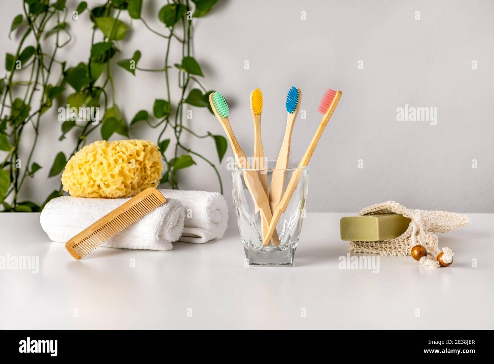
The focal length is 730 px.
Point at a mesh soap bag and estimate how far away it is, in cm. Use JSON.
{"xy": [413, 232], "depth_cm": 78.7}
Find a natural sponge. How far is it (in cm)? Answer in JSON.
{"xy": [113, 169], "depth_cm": 87.3}
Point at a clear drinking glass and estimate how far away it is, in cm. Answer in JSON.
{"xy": [254, 216], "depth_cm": 74.8}
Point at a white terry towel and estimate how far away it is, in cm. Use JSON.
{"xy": [95, 209], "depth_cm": 84.9}
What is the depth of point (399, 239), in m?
0.801
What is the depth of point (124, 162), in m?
0.881
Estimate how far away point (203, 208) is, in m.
0.870
